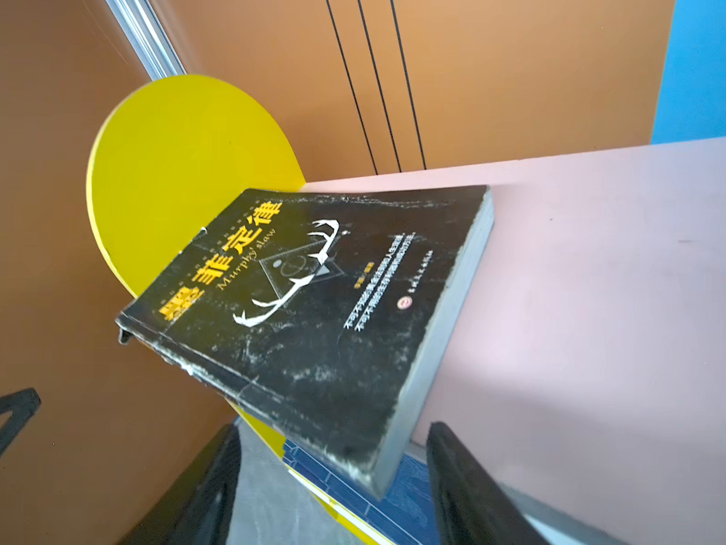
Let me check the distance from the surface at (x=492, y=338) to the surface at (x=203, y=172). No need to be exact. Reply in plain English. The vector from the surface at (x=492, y=338) to the surface at (x=203, y=172) has a length of 24 cm.
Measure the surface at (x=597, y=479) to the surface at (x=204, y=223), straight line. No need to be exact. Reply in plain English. In the real scene, the surface at (x=597, y=479) and the surface at (x=204, y=223) are separated by 26 cm, point to point.
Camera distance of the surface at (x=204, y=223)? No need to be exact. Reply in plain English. The surface at (x=204, y=223) is at a depth of 24 cm.
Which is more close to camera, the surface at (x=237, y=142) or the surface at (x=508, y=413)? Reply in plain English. In the depth comparison of the surface at (x=237, y=142) and the surface at (x=508, y=413), the closer one is the surface at (x=508, y=413).
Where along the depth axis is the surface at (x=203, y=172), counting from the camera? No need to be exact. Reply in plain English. The camera's distance to the surface at (x=203, y=172) comes out to 24 cm.
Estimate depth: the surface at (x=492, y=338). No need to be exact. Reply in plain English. The surface at (x=492, y=338) lies at roughly 13 cm from the camera.
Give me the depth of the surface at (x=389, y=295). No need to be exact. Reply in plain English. The surface at (x=389, y=295) appears at a camera distance of 13 cm.
